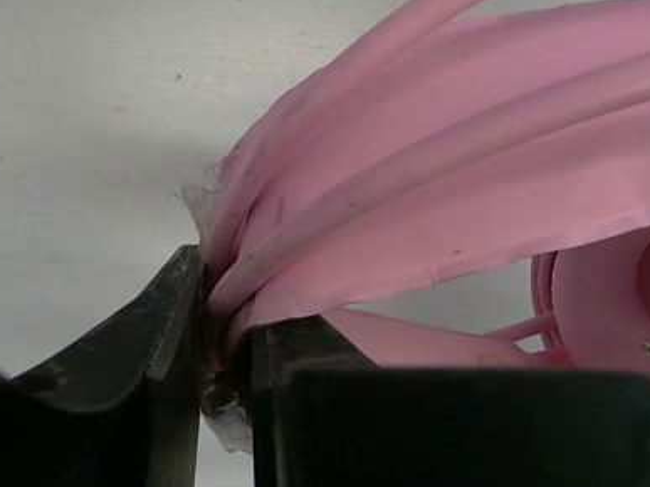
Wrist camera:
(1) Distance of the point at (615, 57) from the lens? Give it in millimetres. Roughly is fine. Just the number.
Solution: 99
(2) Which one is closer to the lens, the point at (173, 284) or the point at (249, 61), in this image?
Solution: point at (173, 284)
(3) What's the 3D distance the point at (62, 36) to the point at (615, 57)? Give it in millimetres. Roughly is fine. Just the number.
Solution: 250
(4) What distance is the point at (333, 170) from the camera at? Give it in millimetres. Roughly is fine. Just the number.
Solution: 108
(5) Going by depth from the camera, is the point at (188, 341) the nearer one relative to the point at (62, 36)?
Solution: yes
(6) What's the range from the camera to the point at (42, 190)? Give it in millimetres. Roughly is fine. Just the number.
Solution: 289
